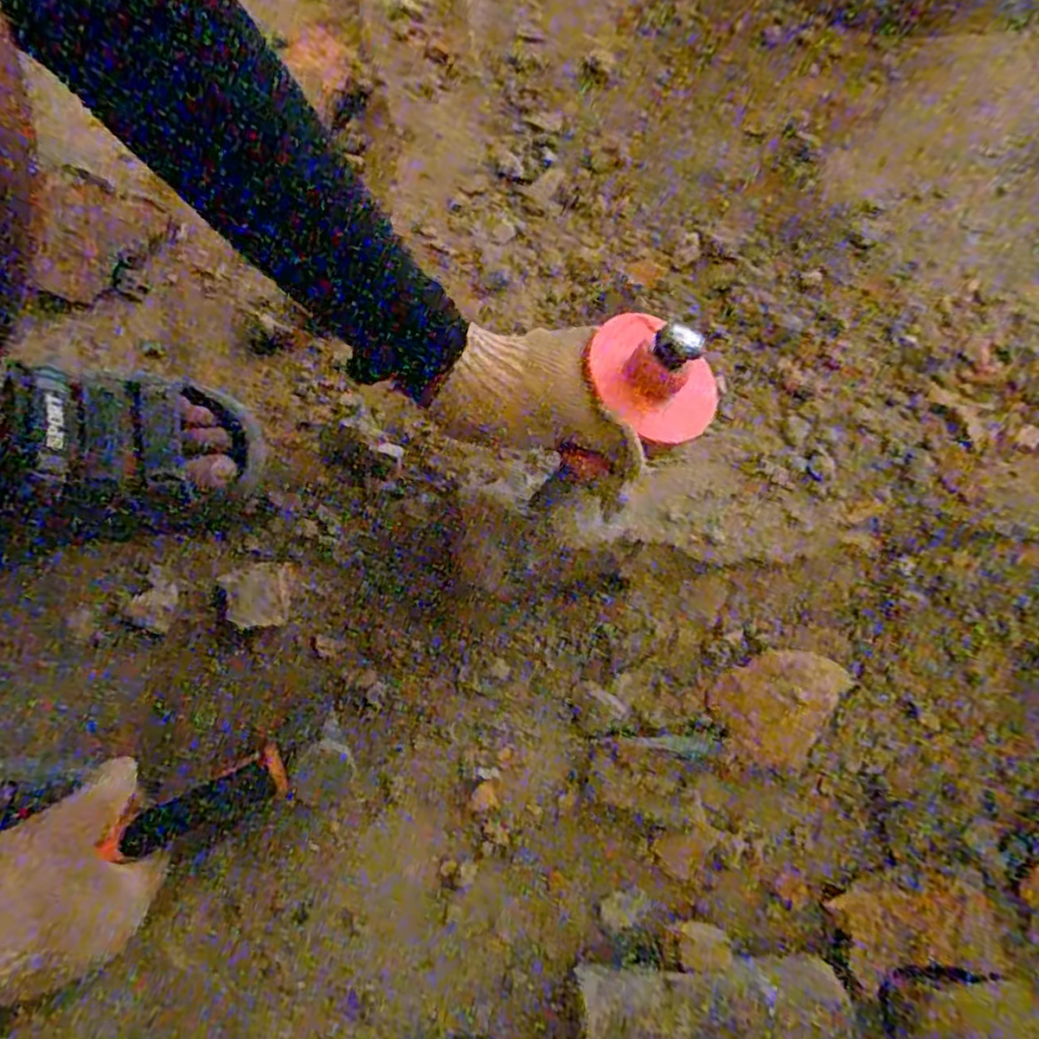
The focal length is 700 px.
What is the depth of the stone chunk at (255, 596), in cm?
50.5
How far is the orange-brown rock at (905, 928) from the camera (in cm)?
44.6
